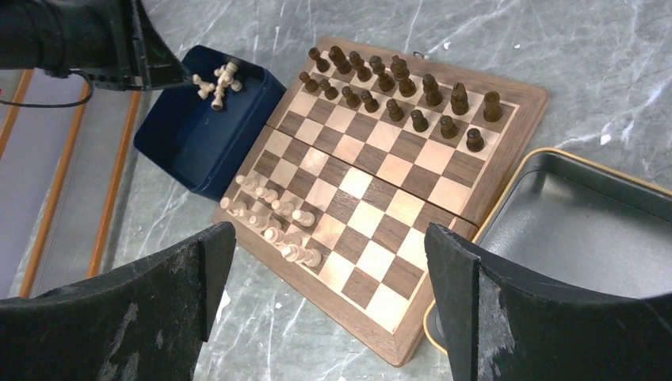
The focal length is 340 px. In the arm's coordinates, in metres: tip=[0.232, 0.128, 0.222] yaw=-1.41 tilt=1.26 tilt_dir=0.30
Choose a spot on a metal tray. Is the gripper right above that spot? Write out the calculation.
Metal tray: pixel (577, 224)
Where the gripper would land: (421, 277)
Error right in the picture ≈ 0.132 m
Error up in the picture ≈ 0.040 m
Picture right, in the arm's axes = (cos(yaw), sin(yaw)) = (cos(-1.41), sin(-1.41)) = (0.160, -0.987)
Picture up, in the arm's axes = (-sin(yaw), cos(yaw)) = (0.987, 0.160)
Move = error right × picture right + error up × picture up = 0.132 × (0.160, -0.987) + 0.040 × (0.987, 0.160) = (0.061, -0.124) m
New position = tip + move = (0.232, 0.128) + (0.061, -0.124) = (0.293, 0.004) m
Distance to move = √(0.061² + (-0.124)²) = 0.138 m
Lined up (within 0.02 m)? 0.138 ≥ 0.02, so no
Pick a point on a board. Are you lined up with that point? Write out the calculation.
Board: pixel (383, 178)
Where the gripper would land: (421, 277)
Error right in the picture ≈ -0.031 m
Error up in the picture ≈ 0.100 m
Picture right, in the arm's axes = (cos(yaw), sin(yaw)) = (cos(-1.41), sin(-1.41)) = (0.160, -0.987)
Picture up, in the arm's axes = (-sin(yaw), cos(yaw)) = (0.987, 0.160)
Move = error right × picture right + error up × picture up = -0.031 × (0.160, -0.987) + 0.100 × (0.987, 0.160) = (0.094, 0.047) m
New position = tip + move = (0.232, 0.128) + (0.094, 0.047) = (0.326, 0.175) m
Distance to move = √(0.094² + 0.047²) = 0.105 m
Lined up (within 0.02 m)? 0.105 ≥ 0.02, so no
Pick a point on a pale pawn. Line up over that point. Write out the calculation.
Pale pawn: pixel (302, 216)
Where the gripper would land: (421, 277)
Error right in the picture ≈ -0.115 m
Error up in the picture ≈ 0.064 m
Picture right, in the arm's axes = (cos(yaw), sin(yaw)) = (cos(-1.41), sin(-1.41)) = (0.160, -0.987)
Picture up, in the arm's axes = (-sin(yaw), cos(yaw)) = (0.987, 0.160)
Move = error right × picture right + error up × picture up = -0.115 × (0.160, -0.987) + 0.064 × (0.987, 0.160) = (0.045, 0.124) m
New position = tip + move = (0.232, 0.128) + (0.045, 0.124) = (0.277, 0.252) m
Distance to move = √(0.045² + 0.124²) = 0.132 m
Lined up before moving (within 0.02 m)? 0.132 ≥ 0.02, so no
